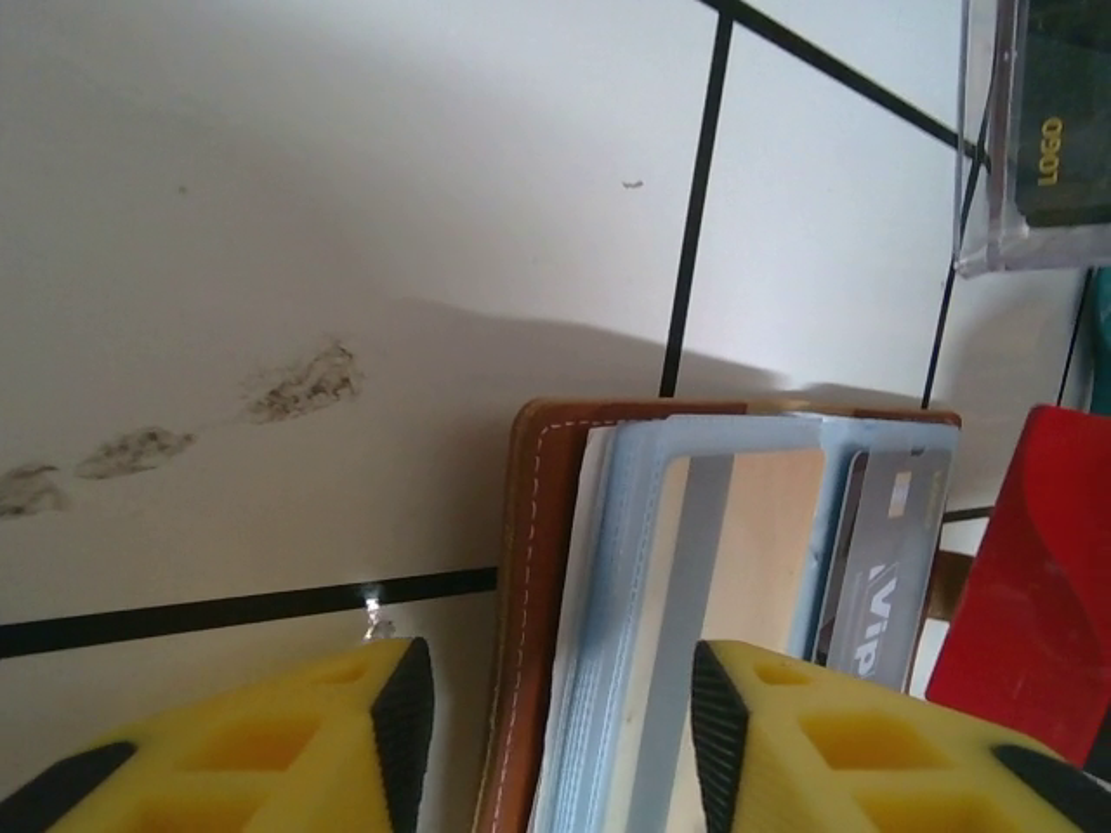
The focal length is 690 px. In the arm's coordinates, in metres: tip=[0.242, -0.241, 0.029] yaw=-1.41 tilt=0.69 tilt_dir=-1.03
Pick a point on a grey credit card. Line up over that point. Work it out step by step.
Grey credit card: at (889, 528)
Going straight down, the gripper lands at: (506, 629)
Error right in the image ≈ 0.103 m
Error up in the image ≈ -0.007 m, after correcting for the viewing angle (in raw pixels, the point is above the landing spot)
Image right, in the arm's axes = (cos(yaw), sin(yaw)) = (cos(-1.41), sin(-1.41)) = (0.160, -0.987)
Image up, in the arm's axes = (-sin(yaw), cos(yaw)) = (0.987, 0.160)
Move = error right × image right + error up × image up = 0.103 × (0.160, -0.987) + (-0.007) × (0.987, 0.160) = (0.010, -0.103) m
New position = tip + move = (0.242, -0.241) + (0.010, -0.103) = (0.252, -0.344) m
Length of the move = √(0.010² + (-0.103)²) = 0.103 m
Already lined up (within 0.02 m)? 0.103 ≥ 0.02, so no
